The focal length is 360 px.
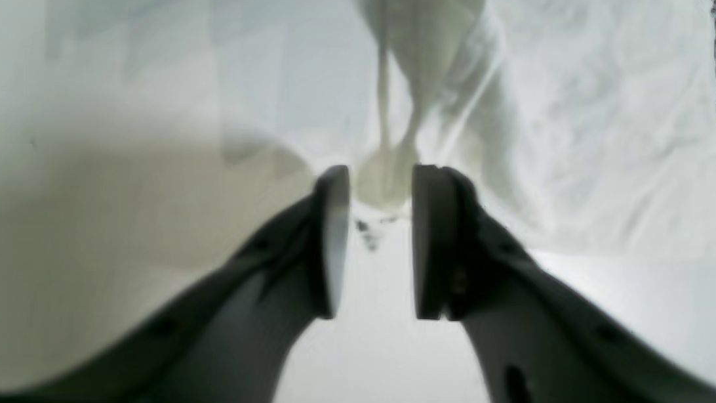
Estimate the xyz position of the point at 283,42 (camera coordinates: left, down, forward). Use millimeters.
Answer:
(28, -62, 144)

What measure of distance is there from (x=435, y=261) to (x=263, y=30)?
11.3 centimetres

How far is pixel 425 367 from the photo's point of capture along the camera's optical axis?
14.8cm

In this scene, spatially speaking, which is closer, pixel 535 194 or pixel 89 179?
pixel 89 179

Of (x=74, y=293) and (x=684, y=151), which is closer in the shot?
(x=74, y=293)

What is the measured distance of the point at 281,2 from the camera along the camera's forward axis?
145 millimetres

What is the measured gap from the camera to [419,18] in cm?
16.5

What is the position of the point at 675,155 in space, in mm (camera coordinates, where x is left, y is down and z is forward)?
(-203, -29, 212)

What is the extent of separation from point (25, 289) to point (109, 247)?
2.5 cm

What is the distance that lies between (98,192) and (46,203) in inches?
0.56

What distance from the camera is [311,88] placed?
0.479 ft

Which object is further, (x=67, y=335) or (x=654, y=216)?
(x=654, y=216)

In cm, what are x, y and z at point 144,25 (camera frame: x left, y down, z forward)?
(7.3, -6.1, 13.1)

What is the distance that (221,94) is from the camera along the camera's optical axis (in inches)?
5.35

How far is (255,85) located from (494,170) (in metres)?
0.11

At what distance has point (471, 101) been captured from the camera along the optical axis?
169mm

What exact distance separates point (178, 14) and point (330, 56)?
0.181 feet

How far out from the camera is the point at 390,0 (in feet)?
0.53

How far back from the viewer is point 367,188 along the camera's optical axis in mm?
150

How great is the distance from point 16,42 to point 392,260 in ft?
0.48

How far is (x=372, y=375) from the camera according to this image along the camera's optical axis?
5.55 inches
